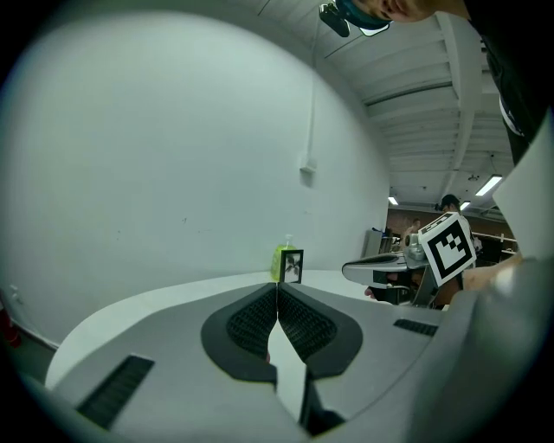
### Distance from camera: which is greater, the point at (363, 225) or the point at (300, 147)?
the point at (363, 225)

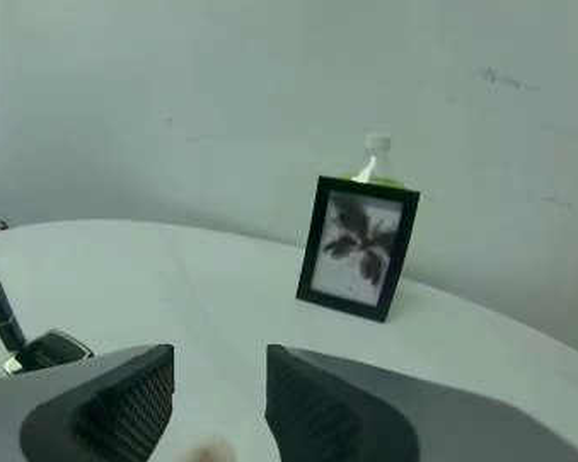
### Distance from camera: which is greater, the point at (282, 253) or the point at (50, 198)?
the point at (50, 198)

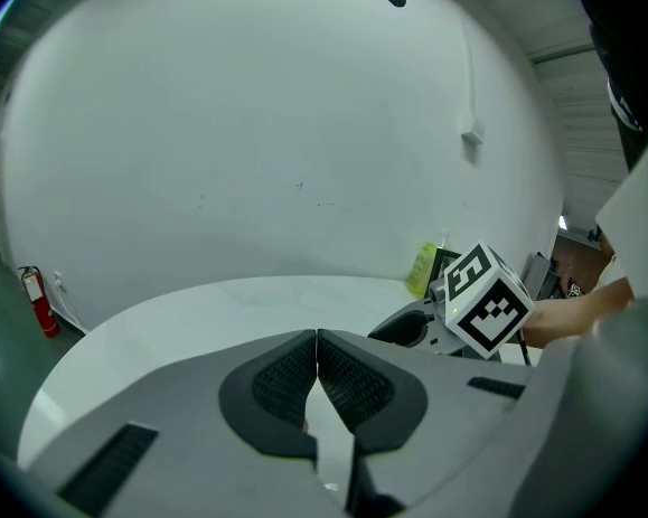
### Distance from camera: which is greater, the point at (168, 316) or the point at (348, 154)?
the point at (348, 154)

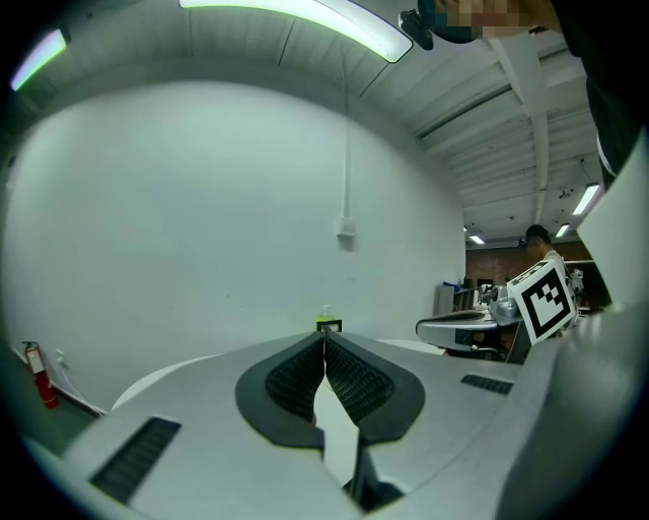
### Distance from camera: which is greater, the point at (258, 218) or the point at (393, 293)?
the point at (393, 293)

